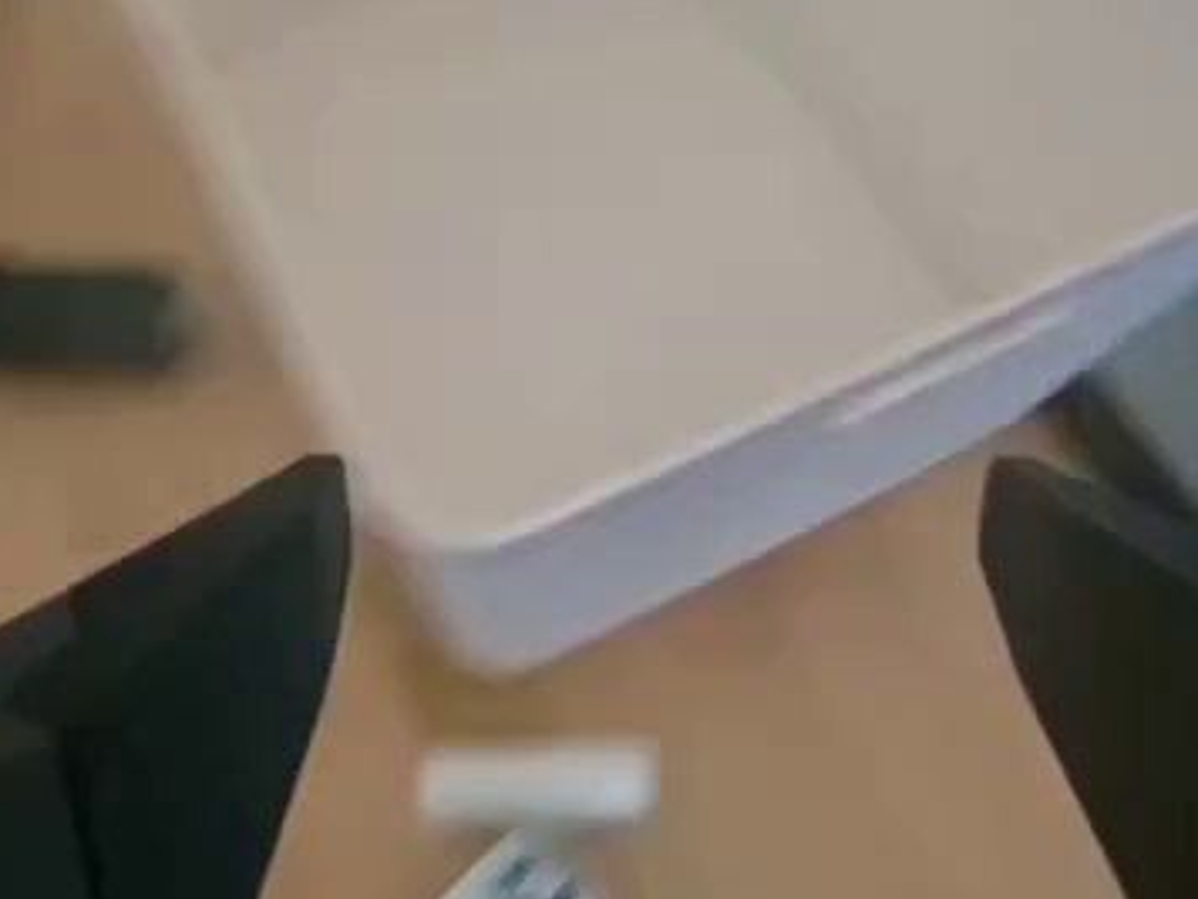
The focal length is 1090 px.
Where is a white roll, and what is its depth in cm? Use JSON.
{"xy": [526, 782], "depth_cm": 36.0}
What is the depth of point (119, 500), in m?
0.422
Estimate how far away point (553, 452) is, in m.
0.438
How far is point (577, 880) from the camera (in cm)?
33.5
